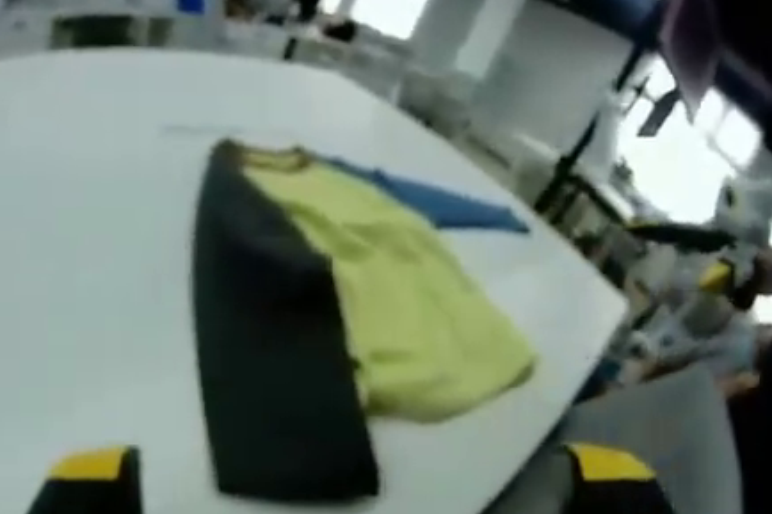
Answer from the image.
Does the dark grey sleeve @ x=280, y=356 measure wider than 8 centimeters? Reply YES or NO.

YES

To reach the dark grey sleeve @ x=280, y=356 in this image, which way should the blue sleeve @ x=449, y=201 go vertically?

down

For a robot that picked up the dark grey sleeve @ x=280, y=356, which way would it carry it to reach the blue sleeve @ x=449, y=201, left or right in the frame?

right

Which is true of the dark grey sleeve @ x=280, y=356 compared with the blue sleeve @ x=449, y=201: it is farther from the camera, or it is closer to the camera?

closer

